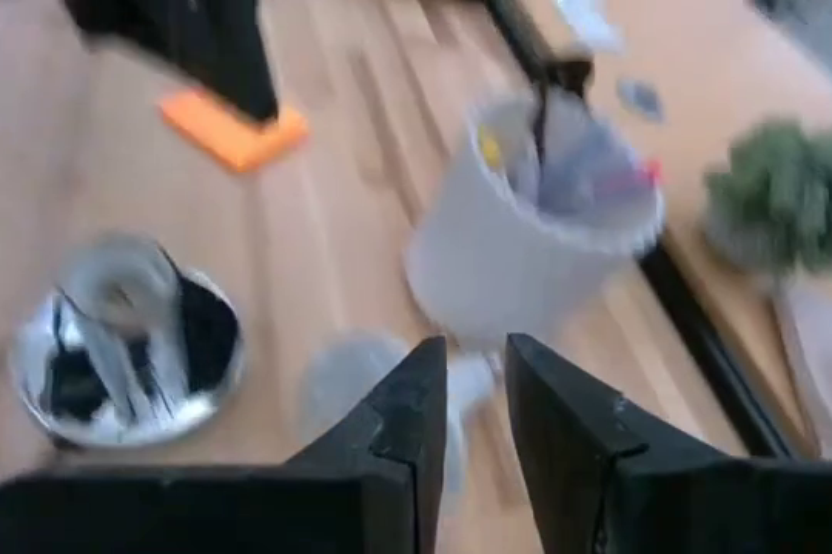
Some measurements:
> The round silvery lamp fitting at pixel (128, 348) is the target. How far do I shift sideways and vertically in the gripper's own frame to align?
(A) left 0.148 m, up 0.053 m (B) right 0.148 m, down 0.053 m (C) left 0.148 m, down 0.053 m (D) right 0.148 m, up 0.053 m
C
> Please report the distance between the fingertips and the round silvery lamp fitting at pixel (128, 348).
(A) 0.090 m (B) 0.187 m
B
